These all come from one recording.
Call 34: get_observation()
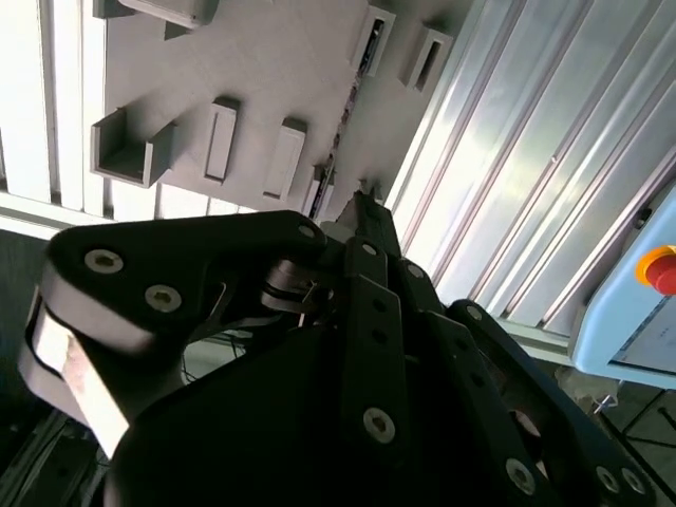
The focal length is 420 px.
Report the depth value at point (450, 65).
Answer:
0.27 meters
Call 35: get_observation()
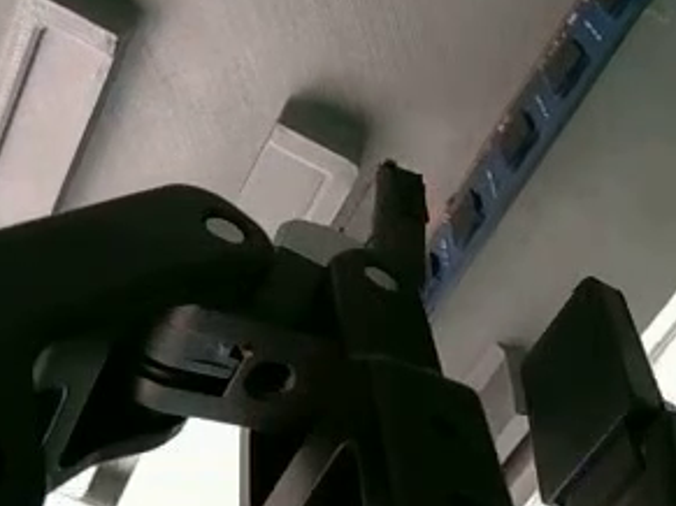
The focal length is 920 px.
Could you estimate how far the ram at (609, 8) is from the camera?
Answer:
0.15 meters
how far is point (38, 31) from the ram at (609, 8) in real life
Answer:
0.10 meters
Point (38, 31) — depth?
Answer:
0.17 meters
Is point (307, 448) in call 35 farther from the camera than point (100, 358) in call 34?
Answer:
Yes
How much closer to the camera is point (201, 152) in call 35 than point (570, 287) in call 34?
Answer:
0.19 meters
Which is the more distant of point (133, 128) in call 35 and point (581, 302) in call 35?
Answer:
Point (133, 128) in call 35
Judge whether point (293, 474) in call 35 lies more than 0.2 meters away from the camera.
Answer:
No
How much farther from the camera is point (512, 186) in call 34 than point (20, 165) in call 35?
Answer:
0.14 meters
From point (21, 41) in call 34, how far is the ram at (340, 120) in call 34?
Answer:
0.21 meters
